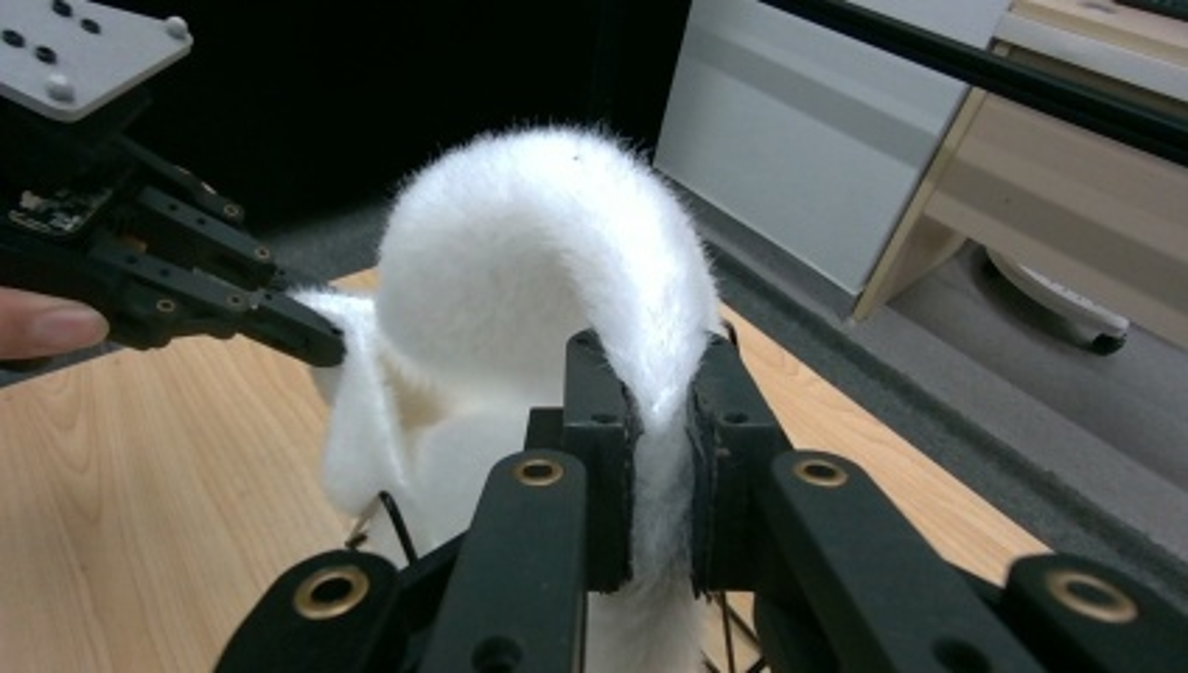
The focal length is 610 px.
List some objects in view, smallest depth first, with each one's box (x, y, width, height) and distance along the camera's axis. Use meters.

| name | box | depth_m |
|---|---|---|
| white cabinet | [656, 0, 353, 297] | 1.417 |
| office chair base | [986, 247, 143, 109] | 1.483 |

